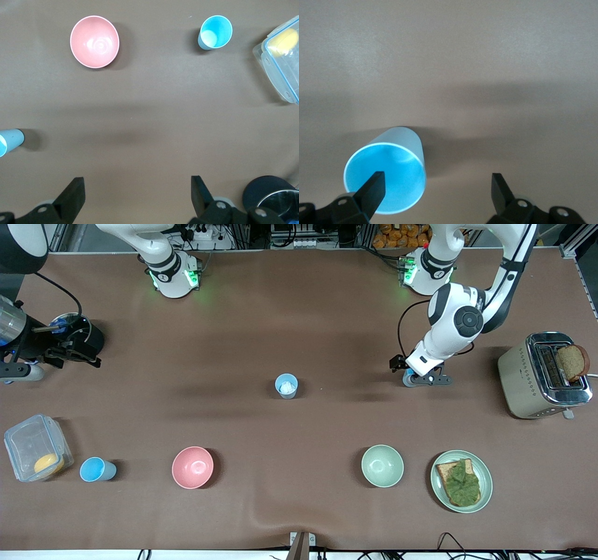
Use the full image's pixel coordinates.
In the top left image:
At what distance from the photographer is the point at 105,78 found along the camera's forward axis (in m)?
0.546

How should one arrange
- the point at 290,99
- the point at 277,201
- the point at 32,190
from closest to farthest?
the point at 290,99, the point at 277,201, the point at 32,190

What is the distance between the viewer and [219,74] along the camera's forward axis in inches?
20.75

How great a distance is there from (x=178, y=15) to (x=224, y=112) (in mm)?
314

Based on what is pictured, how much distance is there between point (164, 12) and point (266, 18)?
0.283 m

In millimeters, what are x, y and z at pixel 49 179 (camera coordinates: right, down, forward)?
(-344, 227, 610)

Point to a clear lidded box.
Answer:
(280, 79)

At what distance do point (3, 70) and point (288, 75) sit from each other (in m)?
0.825

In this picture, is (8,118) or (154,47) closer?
(154,47)

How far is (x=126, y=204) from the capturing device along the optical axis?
2.000 feet

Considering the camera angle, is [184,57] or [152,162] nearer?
[184,57]

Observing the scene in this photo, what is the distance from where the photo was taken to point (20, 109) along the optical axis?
22.62 inches

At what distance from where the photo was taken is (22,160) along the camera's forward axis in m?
0.603

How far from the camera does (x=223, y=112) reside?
54.3cm

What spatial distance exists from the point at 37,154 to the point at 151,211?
428mm

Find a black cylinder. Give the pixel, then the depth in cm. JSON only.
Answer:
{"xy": [268, 191], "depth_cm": 50.0}

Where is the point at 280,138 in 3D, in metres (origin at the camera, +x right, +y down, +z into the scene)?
(0.396, 0.080, 0.547)

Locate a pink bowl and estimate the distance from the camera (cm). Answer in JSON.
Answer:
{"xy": [95, 42], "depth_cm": 51.7}

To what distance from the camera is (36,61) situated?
21.58 inches

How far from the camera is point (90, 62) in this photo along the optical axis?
512 mm
